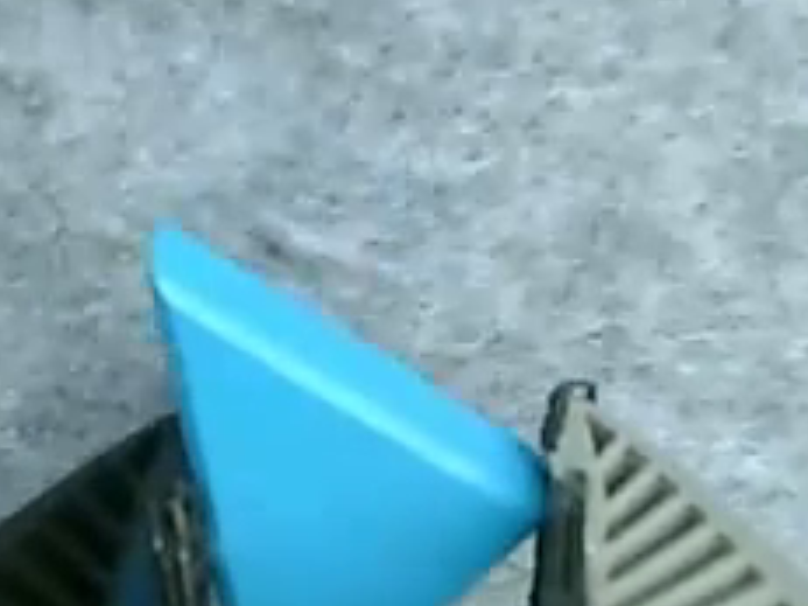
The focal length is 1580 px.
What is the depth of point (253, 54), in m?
0.12
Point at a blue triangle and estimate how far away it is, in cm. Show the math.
Position in the image: (365, 495)
Edges: (205, 500), (502, 431)
Size in the image = √((502 − 205)² + (500 − 431)²) = 305 px
Real size ≈ 2.2 cm
Distance from the camera = focal length × real size ÷ size in the image = 1580 × 2.2 ÷ 305 = 11.4 cm
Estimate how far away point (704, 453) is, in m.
0.15
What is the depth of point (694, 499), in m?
0.11
